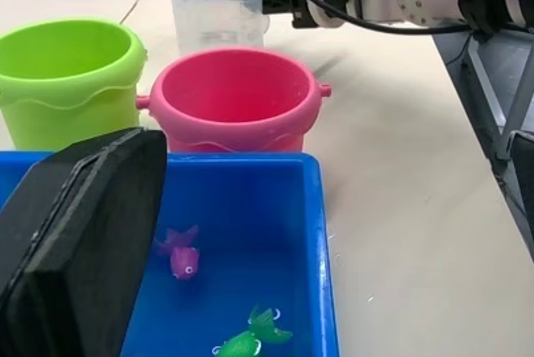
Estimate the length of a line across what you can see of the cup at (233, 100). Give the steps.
Physical span ≈ 12.1 cm
Edge pixels: (137, 100), (321, 100)
Span in the image = 321 - 137 = 184 px
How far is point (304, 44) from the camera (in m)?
0.566
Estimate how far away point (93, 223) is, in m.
0.064
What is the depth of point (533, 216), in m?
0.092
